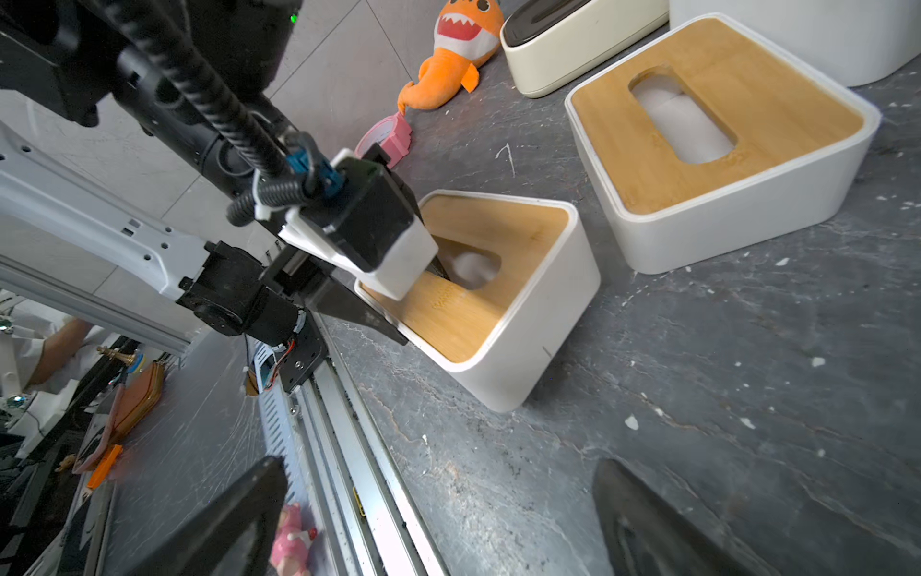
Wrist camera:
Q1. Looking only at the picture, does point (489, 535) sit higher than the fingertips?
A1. No.

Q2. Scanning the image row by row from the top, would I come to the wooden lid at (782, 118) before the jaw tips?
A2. Yes.

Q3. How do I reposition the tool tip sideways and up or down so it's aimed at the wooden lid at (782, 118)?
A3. Right: 20.1 centimetres; up: 8.6 centimetres.

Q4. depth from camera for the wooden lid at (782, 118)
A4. 19.4 centimetres.

